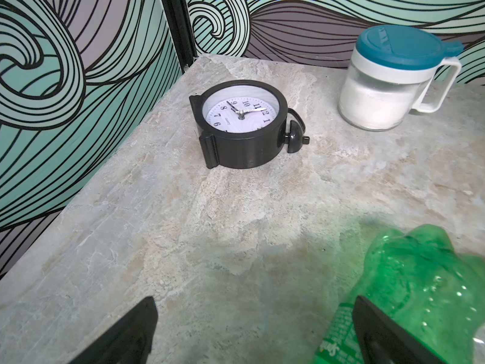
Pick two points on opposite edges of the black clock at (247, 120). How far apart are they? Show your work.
Actual size ≈ 10.8 cm
Opposite edges: (236, 80), (261, 164)
Apparent size = √((261 - 236)² + (164 - 80)²) = 88 px
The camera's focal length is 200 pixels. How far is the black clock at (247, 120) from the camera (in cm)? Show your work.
Depth = focal length · actual size / apparent size = 200 · 10.8 / 88 = 24.5 cm
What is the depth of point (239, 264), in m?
0.171
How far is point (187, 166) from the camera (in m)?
0.234
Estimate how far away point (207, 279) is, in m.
0.165
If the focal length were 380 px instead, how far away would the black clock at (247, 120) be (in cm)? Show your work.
Depth = focal length · actual size / apparent size = 380 · 10.8 / 88 = 46.6 cm
